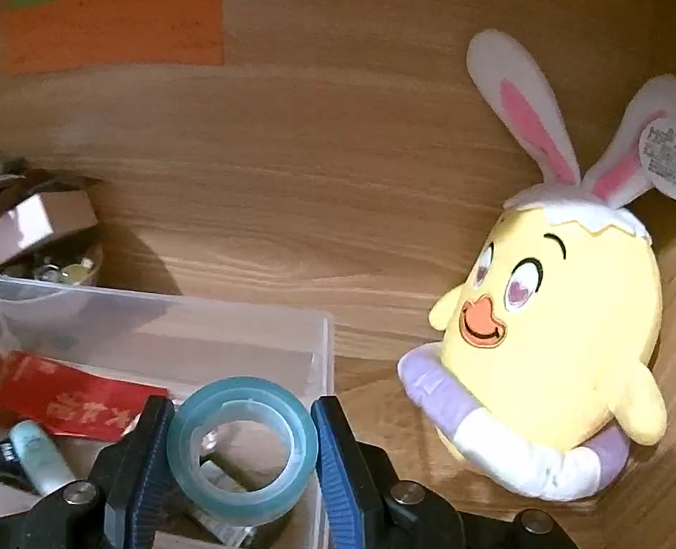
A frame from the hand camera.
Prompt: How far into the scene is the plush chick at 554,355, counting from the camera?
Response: 20.3cm.

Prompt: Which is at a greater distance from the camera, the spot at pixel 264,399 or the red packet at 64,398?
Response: The red packet at 64,398.

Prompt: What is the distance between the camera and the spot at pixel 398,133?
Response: 30.2cm.

